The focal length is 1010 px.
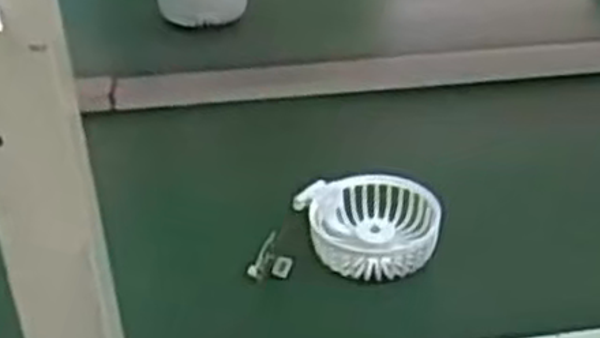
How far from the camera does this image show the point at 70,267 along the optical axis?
0.488m

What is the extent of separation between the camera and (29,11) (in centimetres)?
42.5

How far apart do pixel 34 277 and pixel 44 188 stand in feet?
0.157

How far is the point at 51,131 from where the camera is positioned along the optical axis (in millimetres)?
454

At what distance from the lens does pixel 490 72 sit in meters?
0.885

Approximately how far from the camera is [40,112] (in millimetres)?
449

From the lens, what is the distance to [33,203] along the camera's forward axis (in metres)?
0.471

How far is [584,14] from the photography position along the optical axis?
3.551 feet

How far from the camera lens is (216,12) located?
3.326 feet

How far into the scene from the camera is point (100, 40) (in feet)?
3.719

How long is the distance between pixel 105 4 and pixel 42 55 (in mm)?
742

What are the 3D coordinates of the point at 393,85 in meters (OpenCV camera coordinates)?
(0.085, -0.076, 0.909)

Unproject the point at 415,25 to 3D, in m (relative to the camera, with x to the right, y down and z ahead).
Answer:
(0.133, -0.166, 1.158)

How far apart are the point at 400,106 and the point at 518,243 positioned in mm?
185

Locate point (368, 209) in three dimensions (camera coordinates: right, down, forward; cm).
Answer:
(4.9, 2.9, 71.4)
